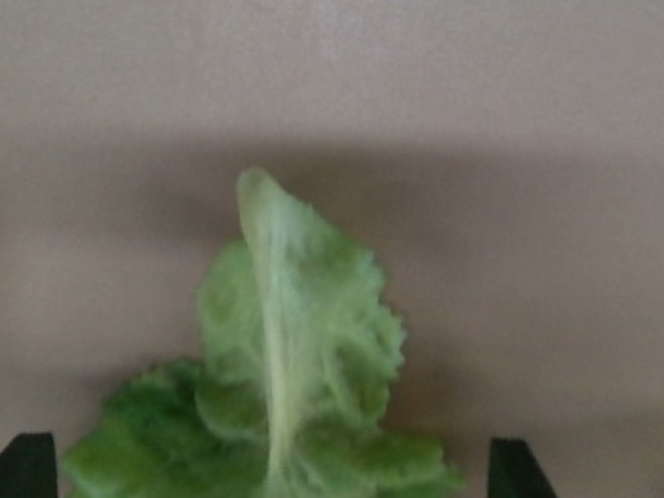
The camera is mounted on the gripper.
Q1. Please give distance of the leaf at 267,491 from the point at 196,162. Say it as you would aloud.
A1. Ninety-six millimetres

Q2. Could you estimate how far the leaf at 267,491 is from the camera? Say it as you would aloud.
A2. Two hundred fourteen millimetres

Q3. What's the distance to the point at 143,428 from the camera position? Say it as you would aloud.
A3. Two hundred twenty-five millimetres

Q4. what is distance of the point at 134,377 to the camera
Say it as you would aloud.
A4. Two hundred twenty-nine millimetres

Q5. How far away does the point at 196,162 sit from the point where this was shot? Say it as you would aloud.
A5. Two hundred eleven millimetres

